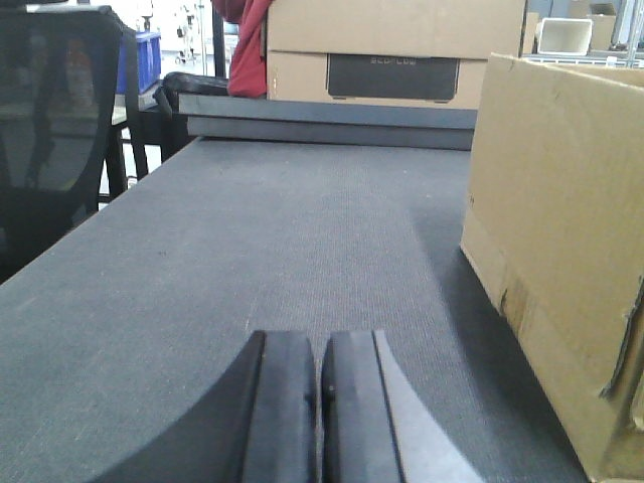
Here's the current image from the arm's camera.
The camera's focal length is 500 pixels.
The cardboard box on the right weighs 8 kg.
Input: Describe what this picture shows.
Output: A dark, flat surface stretches out ahead of two gripper fingers, with cardboard on the right, a mesh-backed chair on the left, and red fabric and a large box in the background.
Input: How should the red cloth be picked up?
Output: Pinch a loose fold of the fabric and lift it slowly so it doesn't snag.
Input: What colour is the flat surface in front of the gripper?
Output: Dark grey
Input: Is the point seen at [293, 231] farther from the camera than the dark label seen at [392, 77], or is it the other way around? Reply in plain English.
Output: Between the point seen at [293, 231] and the dark label seen at [392, 77], the one lying at greater depth is the dark label.
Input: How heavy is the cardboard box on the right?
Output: 8 kg
